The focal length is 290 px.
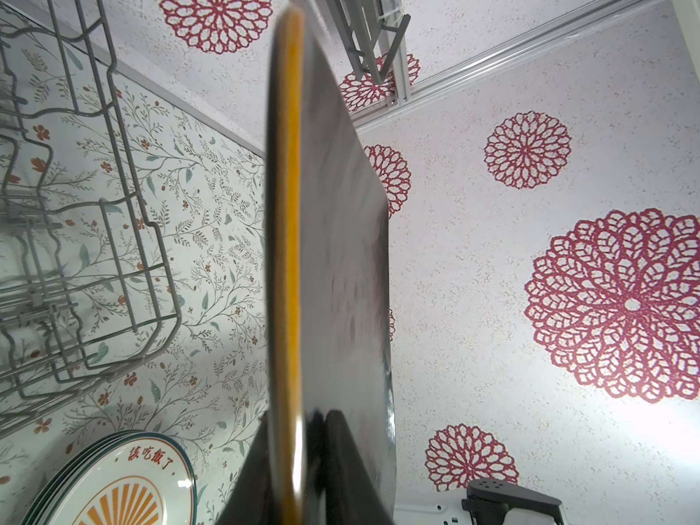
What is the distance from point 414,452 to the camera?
2.779ft

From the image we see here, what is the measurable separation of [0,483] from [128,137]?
41.2 cm

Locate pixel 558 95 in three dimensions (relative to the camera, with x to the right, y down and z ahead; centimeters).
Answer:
(47.2, -36.1, 75.8)

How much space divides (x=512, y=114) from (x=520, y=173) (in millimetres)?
135

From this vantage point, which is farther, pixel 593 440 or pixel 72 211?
pixel 593 440

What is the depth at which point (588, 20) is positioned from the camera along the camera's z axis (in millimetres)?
723

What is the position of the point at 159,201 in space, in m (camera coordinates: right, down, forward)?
(-0.310, -0.093, 0.432)

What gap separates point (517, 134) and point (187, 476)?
0.920m

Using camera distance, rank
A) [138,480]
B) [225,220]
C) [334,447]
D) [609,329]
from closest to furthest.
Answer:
[334,447]
[138,480]
[225,220]
[609,329]

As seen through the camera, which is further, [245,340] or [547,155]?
[547,155]

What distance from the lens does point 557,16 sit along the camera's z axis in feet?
2.369

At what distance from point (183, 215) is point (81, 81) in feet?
0.712

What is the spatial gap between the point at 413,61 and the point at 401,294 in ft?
1.770

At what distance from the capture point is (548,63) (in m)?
0.759

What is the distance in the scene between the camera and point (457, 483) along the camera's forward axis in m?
0.823

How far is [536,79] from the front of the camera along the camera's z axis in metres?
0.766

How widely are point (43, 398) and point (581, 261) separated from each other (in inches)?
38.26

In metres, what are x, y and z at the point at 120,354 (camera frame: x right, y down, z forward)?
(-0.288, 0.108, 0.329)

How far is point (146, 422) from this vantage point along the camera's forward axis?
34.3 centimetres

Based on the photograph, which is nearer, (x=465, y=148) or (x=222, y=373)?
(x=222, y=373)

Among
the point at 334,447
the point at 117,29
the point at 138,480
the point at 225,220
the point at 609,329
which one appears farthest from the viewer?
the point at 609,329

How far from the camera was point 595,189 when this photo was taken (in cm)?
74.9

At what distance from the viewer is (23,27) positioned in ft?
0.950
